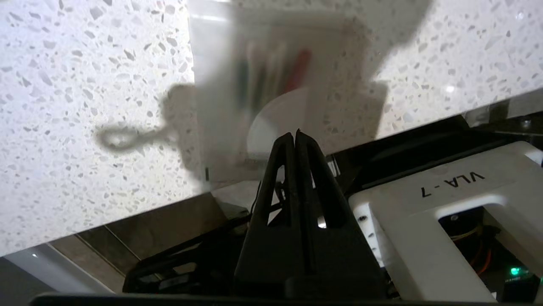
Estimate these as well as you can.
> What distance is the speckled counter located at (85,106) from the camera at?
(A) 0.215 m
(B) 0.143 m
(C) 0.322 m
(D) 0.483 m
B
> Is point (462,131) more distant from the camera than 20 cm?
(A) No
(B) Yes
B
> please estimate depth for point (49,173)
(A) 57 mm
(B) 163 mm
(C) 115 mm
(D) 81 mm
B
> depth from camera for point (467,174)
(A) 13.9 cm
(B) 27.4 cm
B
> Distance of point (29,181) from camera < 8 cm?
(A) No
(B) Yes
A
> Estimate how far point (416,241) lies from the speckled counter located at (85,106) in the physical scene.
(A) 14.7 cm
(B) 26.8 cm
B
